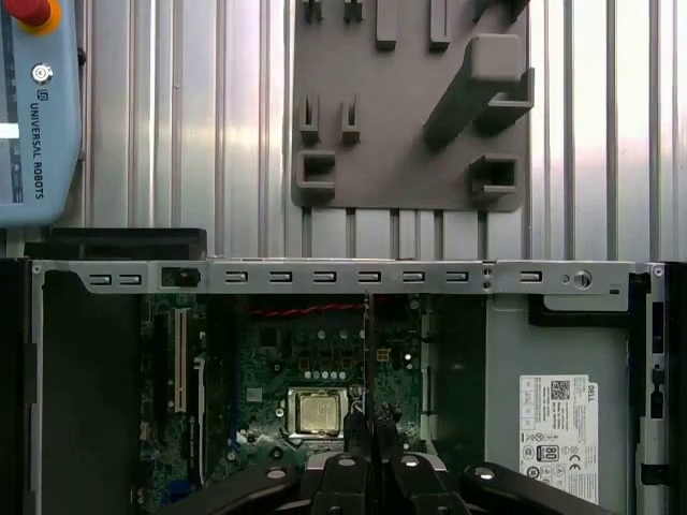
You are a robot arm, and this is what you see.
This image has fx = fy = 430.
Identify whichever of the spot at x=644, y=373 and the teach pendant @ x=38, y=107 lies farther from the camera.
That's the teach pendant @ x=38, y=107.
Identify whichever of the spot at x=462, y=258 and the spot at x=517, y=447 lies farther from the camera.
That's the spot at x=462, y=258.
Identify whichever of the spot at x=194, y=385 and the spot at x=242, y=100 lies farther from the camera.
That's the spot at x=242, y=100.
